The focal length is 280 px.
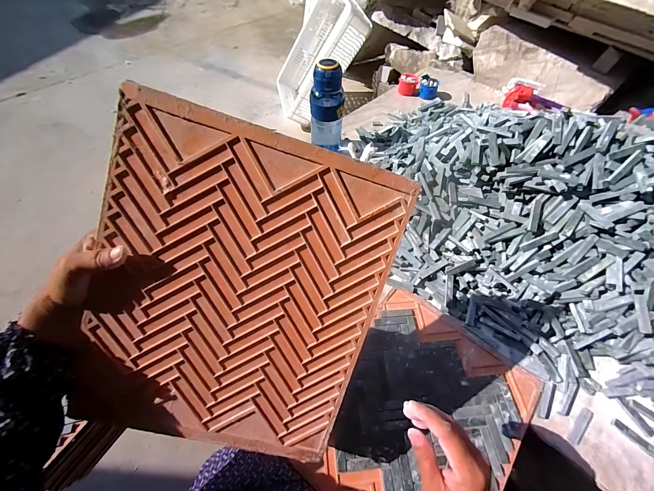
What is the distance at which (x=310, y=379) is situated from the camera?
0.341 metres

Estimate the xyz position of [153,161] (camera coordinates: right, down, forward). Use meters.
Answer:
(-0.166, -0.080, 0.272)

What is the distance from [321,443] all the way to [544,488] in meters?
0.887

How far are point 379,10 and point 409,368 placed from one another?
5.030 feet

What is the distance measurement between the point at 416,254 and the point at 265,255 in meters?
0.402

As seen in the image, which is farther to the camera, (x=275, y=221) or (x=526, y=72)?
(x=526, y=72)

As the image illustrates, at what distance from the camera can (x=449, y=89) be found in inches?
40.48

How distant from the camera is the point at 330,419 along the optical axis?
0.350 meters

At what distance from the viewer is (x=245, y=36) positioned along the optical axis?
78.56 inches

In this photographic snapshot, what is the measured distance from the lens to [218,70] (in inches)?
67.92

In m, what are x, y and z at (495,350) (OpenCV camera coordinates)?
(0.313, 0.195, 0.527)

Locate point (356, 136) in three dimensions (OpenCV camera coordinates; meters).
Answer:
(0.090, -0.334, 0.874)

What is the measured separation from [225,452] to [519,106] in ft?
4.060

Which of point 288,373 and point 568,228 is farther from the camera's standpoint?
point 568,228

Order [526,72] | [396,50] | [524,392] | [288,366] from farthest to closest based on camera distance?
[396,50] > [526,72] > [524,392] > [288,366]

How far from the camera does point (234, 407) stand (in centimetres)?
33.8

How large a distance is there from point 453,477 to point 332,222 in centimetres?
26.7

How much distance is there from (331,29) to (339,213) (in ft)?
5.481

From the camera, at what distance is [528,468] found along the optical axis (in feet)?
2.736

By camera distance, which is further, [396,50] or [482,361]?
[396,50]

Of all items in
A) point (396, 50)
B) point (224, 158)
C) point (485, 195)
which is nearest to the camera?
point (224, 158)

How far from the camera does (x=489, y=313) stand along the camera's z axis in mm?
549

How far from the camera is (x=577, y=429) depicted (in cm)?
45.8
